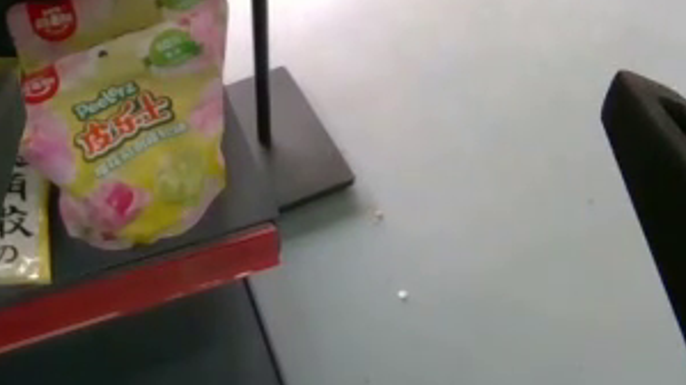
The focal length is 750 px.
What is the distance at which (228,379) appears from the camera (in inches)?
40.37

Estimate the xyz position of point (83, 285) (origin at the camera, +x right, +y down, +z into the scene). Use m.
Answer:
(-0.226, 0.083, 0.651)

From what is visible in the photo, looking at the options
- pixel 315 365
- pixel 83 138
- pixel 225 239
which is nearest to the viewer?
pixel 83 138

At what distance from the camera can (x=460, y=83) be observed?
1534 millimetres

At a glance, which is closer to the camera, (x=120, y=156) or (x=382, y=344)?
(x=120, y=156)

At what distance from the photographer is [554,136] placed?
4.904 ft

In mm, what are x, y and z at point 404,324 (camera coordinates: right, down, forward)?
(97, 211, 1254)

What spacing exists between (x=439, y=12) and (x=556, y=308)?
0.663m

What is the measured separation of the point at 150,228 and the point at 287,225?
0.655m

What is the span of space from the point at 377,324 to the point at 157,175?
2.279ft

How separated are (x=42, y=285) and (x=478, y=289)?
825 millimetres

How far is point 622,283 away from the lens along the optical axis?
1358 millimetres

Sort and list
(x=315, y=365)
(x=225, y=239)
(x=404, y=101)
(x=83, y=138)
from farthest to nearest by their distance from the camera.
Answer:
(x=404, y=101)
(x=315, y=365)
(x=225, y=239)
(x=83, y=138)

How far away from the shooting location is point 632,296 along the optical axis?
134.8 centimetres

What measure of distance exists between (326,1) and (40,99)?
1.132m

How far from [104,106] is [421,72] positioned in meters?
1.045

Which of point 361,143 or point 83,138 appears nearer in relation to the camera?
point 83,138

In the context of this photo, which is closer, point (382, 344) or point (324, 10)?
point (382, 344)

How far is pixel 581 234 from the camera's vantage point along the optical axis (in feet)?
4.568

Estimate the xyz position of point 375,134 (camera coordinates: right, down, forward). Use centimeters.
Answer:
(6.1, -10.9, 143.8)

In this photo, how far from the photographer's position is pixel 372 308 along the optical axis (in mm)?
1258

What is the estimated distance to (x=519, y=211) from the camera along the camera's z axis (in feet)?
4.577

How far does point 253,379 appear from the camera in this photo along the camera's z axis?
1030mm
